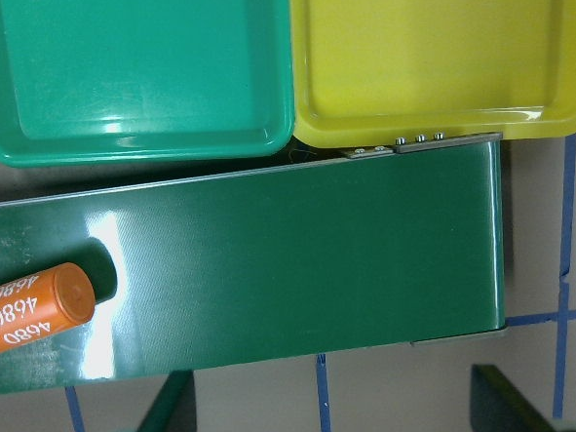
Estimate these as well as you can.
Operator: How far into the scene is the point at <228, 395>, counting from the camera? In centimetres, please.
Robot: It's roughly 44.8 centimetres from the lens.
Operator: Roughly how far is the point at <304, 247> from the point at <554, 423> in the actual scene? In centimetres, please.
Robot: roughly 34.7 centimetres
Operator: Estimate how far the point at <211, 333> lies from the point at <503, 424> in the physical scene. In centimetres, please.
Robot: Straight line: 26.7 centimetres.
